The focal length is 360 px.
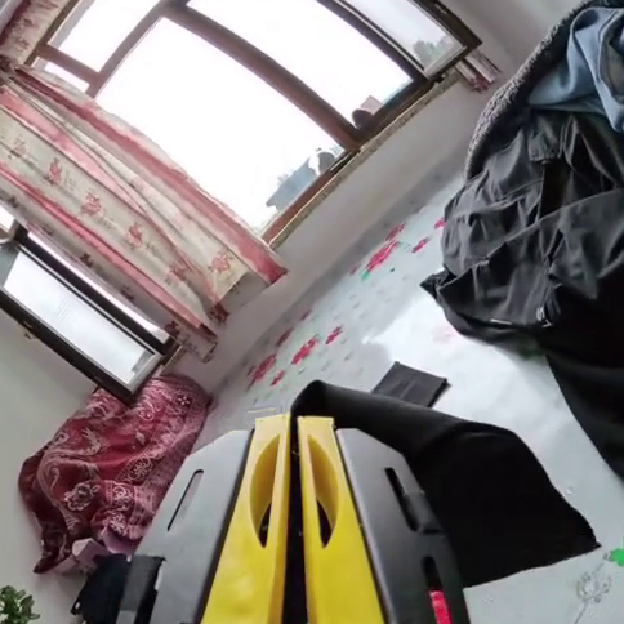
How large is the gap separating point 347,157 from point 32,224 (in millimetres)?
1842

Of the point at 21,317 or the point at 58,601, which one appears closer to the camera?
the point at 58,601

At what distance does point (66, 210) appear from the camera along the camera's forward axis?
182.0cm

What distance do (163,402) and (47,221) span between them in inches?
50.90

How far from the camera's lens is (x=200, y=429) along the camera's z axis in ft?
6.236

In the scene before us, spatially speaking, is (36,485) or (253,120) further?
(253,120)

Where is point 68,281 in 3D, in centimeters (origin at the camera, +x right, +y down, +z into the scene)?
(-156.0, -29.4, 211.5)

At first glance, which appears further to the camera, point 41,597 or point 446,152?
point 446,152

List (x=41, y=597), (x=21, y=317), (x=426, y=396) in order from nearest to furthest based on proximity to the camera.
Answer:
1. (x=426, y=396)
2. (x=41, y=597)
3. (x=21, y=317)

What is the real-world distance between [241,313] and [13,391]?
4.792 feet

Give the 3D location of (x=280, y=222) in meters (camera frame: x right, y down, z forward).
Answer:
(-0.169, -0.508, 2.079)

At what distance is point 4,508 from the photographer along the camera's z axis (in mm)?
1227

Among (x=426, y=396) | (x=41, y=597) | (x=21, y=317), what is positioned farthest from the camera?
(x=21, y=317)

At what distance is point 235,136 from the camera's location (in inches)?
81.89

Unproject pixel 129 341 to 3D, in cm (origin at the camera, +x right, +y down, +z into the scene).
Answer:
(-120.6, 13.9, 226.0)

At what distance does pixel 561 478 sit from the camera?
35.3 centimetres

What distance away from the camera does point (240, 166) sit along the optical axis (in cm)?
212.1

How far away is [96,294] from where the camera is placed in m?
2.158

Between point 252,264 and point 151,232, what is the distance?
22.91 inches

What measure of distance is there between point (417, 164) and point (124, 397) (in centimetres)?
212.4

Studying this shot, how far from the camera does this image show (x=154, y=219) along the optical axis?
1873 mm

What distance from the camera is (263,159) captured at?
6.982ft

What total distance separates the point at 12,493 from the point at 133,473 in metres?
0.730
